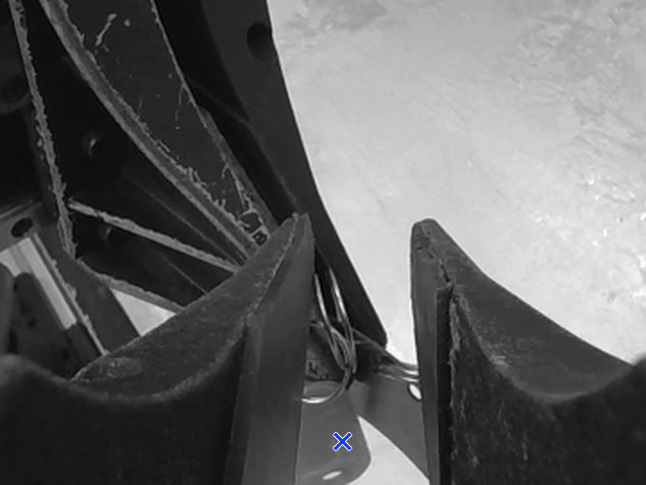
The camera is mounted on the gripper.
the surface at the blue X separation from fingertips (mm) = 54
